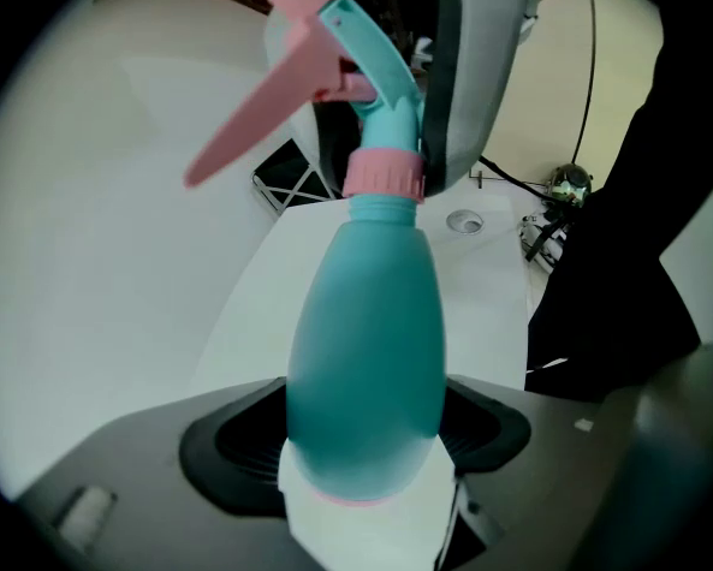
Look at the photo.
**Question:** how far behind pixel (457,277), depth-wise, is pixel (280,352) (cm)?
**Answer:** about 3.9 cm

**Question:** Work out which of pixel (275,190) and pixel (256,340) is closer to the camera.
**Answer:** pixel (256,340)

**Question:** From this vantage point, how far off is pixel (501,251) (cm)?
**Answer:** about 23.8 cm

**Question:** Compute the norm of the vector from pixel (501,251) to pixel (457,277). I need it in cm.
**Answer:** about 9.2 cm

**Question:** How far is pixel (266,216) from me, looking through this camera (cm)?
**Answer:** about 118.2 cm

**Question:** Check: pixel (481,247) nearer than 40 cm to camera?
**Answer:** yes

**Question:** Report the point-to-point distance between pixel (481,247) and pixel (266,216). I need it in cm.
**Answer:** about 132.6 cm

